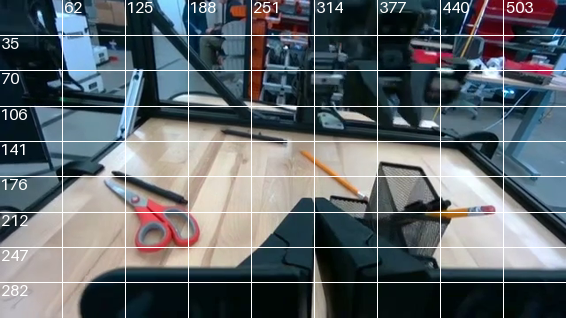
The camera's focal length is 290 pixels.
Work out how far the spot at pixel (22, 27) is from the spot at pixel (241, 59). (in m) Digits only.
1.98

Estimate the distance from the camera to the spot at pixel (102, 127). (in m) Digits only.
2.32

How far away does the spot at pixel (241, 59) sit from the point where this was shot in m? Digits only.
2.43

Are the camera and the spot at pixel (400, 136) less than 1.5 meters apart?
yep

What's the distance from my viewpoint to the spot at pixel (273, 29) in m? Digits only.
2.26

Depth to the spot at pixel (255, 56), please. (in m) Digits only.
2.35

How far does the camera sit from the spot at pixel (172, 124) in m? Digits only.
0.62

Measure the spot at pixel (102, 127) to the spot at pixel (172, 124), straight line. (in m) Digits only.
2.11

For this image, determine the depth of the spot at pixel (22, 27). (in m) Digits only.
0.54

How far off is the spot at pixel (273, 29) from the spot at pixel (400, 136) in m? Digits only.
1.91

